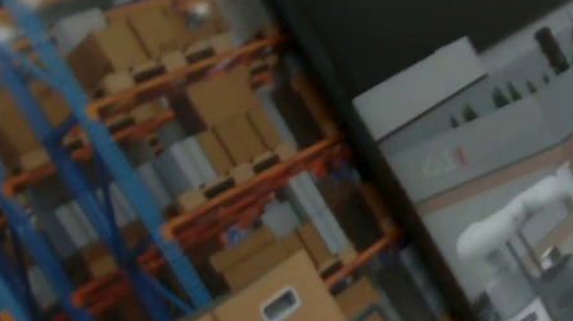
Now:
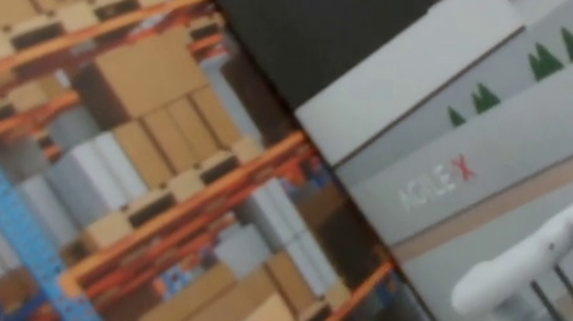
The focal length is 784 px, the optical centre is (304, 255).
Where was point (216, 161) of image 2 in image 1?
[264, 158]
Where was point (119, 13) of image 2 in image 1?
[201, 58]
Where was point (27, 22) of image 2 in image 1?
[143, 65]
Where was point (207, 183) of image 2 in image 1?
[257, 173]
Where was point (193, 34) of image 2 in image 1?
[251, 71]
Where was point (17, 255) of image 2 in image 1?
[135, 212]
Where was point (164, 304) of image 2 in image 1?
[226, 250]
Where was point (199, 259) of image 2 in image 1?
[250, 222]
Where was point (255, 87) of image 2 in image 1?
[293, 109]
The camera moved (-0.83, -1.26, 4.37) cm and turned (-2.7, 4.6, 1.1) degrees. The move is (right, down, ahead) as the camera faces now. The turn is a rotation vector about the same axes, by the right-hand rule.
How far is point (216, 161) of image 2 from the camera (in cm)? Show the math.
Match in image 1: (264, 158)
Lens distortion: small
Corrected for the turn = (264, 158) rotated by (2.7, -4.6, -1.1) degrees = (198, 121)
Parallax in y = 121 - 161 = -40 px
Pixels from centre = 121 - 255 = -134 px
Depth = (focal length * move down - pixels from centre * move ahead) / parallax = (784 * (-1.26) - (-134) * 4.37) / (-40) = (-987.84 - (-585.58)) / (-40) = -402.26 / (-40) = 10.1 cm
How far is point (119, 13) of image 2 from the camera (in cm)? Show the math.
Match in image 1: (201, 58)
Lens distortion: small
Corrected for the turn = (201, 58) rotated by (2.7, -4.6, -1.1) degrees = (130, 18)
Parallax in x = 130 - 119 = 11 px
Pixels from centre = 130 - 304 = -174 px
Depth = (focal length * move right - pixels from centre * move ahead) / parallax = (784 * (-0.83) - (-174) * 4.37) / 11 = (-650.72 - (-760.38)) / 11 = 109.66 / 11 = 10.0 cm
